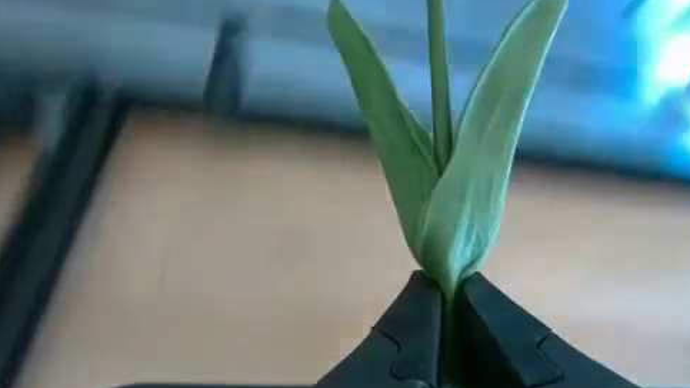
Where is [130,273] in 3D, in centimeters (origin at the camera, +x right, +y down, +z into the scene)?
(-10.9, 4.1, 24.7)

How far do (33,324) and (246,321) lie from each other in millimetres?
91

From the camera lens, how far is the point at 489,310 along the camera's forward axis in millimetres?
78

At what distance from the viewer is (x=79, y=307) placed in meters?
0.23

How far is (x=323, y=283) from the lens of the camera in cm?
26.2

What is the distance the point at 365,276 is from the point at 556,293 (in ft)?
0.42

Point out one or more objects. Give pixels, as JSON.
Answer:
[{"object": "dark-headed artificial tulip", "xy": [439, 136]}]

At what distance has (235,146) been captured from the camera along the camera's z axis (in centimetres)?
31.2

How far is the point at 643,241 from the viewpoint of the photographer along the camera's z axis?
328 mm

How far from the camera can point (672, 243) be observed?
333mm

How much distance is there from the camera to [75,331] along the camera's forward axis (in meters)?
0.22

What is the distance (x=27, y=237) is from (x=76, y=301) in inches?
1.52

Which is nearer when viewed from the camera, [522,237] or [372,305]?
[372,305]

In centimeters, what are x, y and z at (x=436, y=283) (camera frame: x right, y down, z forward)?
(1.8, 1.8, 9.1)

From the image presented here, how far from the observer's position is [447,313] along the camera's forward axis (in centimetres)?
8.3

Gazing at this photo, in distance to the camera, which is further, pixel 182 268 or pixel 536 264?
pixel 536 264

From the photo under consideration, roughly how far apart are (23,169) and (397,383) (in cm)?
26.6

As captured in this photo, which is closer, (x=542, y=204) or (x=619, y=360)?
(x=619, y=360)
